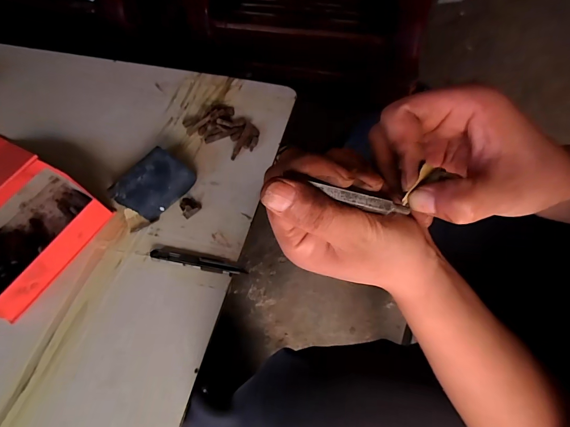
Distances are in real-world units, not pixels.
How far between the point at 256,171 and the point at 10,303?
1.290 ft

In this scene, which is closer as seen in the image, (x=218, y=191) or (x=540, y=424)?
(x=540, y=424)

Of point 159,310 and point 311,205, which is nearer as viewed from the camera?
point 311,205

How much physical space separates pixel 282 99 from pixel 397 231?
514 millimetres

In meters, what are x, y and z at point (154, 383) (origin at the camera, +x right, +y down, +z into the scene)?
(-0.165, 0.215, 0.434)

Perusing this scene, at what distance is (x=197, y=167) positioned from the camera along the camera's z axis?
0.585 m

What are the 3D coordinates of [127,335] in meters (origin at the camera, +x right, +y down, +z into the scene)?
(-0.212, 0.164, 0.463)

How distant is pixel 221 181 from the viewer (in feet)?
1.883

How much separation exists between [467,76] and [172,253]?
1.172 metres

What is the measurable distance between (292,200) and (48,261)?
48.0 centimetres

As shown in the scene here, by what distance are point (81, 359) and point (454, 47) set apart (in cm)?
144.8

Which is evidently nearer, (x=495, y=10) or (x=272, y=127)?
(x=272, y=127)

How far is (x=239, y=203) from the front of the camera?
551mm

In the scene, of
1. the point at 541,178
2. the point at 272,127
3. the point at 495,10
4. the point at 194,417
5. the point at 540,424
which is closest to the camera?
the point at 541,178

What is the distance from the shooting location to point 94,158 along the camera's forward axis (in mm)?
618

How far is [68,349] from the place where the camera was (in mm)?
461

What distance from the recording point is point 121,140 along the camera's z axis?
0.627m

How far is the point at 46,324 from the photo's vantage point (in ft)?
1.592

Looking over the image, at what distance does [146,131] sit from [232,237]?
0.277 meters

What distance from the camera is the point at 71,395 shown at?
0.432 m

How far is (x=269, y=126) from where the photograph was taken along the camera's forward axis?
625mm

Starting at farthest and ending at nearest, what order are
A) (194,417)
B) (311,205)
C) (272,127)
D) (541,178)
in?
1. (272,127)
2. (194,417)
3. (541,178)
4. (311,205)

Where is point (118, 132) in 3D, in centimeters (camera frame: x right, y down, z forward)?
(-30.8, -14.9, 63.5)
